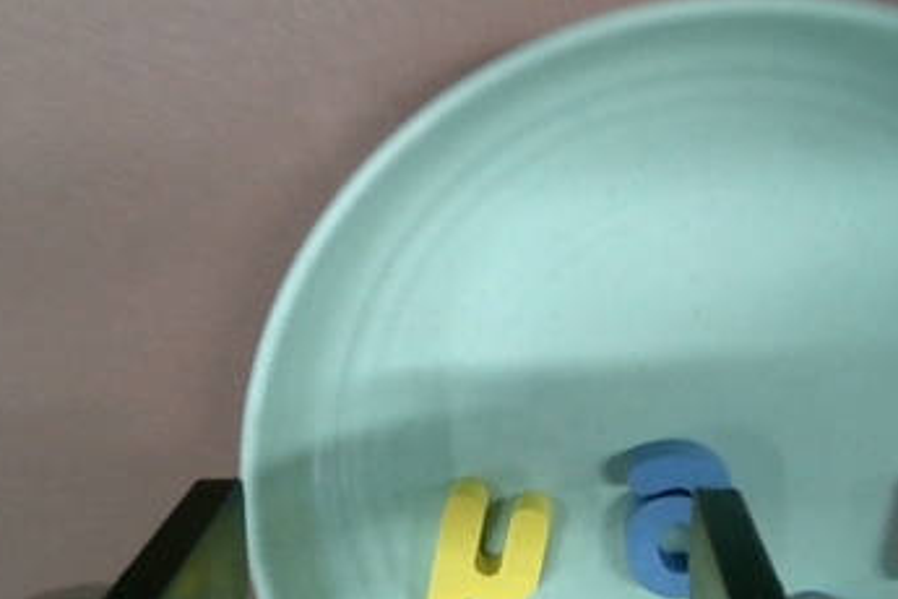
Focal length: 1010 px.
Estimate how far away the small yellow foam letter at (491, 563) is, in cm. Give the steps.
Actual size ≈ 2.3 cm
Opposite edges: (435, 552), (540, 573)
Size in the image = √((540 - 435)² + (573 - 552)²) = 107 px
Distance from the camera = focal length × actual size / size in the image = 1010 × 2.3 / 107 = 21.7 cm
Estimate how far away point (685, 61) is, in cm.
20.1
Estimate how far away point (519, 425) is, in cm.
22.1
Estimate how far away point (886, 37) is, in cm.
18.6
